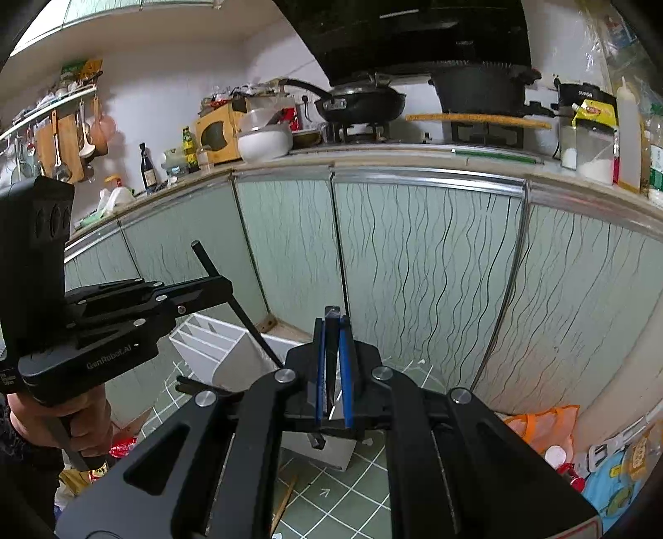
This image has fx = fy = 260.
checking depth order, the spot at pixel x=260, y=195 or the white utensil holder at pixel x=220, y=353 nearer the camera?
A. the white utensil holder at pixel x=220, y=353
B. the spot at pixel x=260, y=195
A
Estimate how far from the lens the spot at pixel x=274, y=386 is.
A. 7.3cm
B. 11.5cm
A
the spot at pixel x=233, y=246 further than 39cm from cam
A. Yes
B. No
A
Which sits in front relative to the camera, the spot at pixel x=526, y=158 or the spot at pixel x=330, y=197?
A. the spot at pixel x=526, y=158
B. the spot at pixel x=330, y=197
A
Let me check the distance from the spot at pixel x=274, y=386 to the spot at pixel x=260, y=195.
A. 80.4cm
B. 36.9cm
A
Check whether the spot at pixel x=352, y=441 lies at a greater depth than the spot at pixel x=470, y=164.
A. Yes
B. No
B
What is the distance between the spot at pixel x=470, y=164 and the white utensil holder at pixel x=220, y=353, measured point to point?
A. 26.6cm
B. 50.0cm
B
